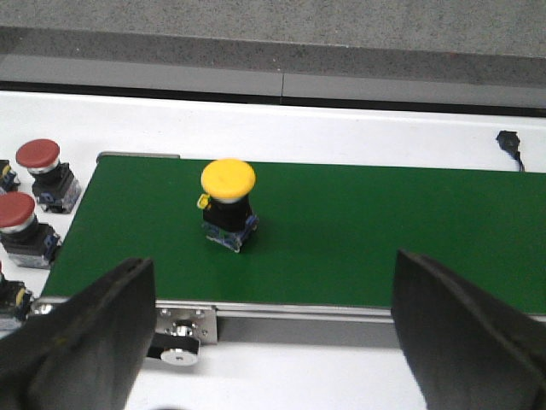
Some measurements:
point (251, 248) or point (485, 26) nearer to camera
point (251, 248)
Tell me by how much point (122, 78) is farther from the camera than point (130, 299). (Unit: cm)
46.7 centimetres
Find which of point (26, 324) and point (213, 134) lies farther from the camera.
point (213, 134)
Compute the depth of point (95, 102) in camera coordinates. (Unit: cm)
56.3 centimetres
